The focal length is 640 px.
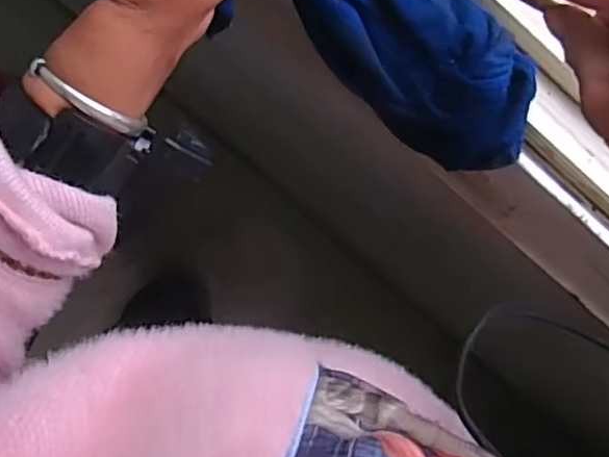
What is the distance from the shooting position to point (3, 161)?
0.265 meters

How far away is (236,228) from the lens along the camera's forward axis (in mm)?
1275

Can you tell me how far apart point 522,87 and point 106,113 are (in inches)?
9.10

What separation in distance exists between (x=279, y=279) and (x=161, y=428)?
1.103 meters

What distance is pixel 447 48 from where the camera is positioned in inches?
14.10

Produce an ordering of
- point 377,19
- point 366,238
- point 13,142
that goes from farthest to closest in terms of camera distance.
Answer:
point 366,238, point 377,19, point 13,142

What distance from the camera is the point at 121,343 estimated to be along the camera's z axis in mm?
257

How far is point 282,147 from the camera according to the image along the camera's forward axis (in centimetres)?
126.2

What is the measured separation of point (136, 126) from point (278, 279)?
1.000m

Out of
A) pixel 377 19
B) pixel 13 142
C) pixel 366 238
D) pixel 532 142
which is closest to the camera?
pixel 13 142

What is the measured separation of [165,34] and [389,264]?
1047mm

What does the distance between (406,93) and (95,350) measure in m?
0.224

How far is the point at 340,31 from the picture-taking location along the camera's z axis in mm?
351

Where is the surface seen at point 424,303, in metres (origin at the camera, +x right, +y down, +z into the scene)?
(0.235, 0.143, 1.282)

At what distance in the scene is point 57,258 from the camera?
290 millimetres

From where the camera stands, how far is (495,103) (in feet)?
1.192

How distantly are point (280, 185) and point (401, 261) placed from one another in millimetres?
283

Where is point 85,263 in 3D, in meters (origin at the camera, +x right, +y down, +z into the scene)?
(-0.107, 0.016, 0.316)

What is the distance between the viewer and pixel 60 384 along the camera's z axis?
0.212 meters

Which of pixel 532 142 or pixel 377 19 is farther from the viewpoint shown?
pixel 532 142

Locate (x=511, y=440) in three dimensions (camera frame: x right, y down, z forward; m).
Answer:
(0.382, 0.388, 1.225)

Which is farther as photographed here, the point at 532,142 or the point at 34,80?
the point at 532,142
